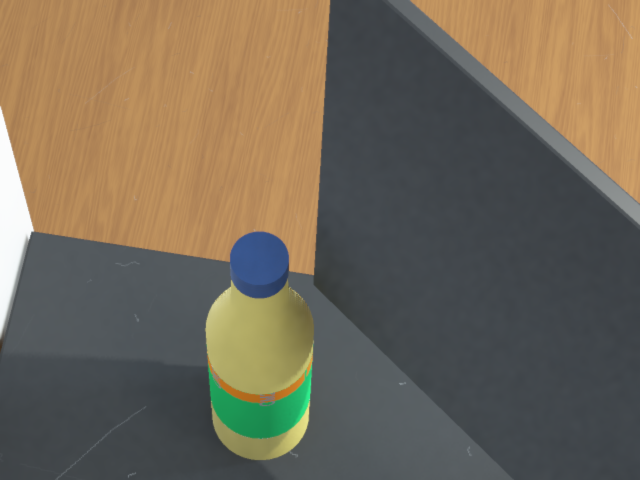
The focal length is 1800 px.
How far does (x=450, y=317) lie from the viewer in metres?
0.873

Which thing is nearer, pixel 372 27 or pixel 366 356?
pixel 372 27

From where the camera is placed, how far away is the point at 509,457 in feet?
3.082

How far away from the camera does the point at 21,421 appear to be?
3.651 feet

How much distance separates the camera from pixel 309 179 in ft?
6.152

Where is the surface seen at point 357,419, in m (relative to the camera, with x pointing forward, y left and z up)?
(1.119, -0.023, -0.112)

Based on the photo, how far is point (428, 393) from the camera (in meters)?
0.972

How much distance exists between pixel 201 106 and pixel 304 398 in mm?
897

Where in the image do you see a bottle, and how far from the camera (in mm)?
(260,352), 966 mm

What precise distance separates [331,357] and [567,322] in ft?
1.252

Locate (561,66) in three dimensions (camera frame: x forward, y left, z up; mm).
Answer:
(1942, -261, 187)

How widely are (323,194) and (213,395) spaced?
0.669 ft

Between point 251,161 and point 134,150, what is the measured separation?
12.3 cm

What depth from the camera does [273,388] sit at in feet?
3.272

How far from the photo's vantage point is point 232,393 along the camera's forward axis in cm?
101.3

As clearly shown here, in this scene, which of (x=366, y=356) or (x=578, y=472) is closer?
(x=578, y=472)

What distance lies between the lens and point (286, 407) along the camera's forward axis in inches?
40.69

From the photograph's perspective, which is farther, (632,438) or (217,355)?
(217,355)
